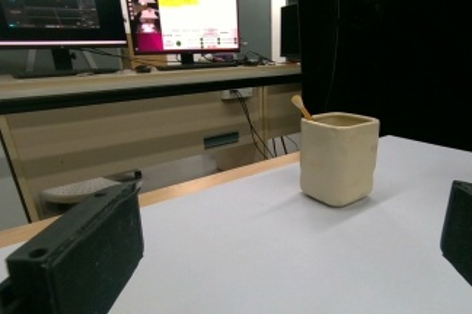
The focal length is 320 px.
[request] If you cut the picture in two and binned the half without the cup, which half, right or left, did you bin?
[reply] left
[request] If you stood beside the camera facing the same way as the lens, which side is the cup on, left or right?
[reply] right
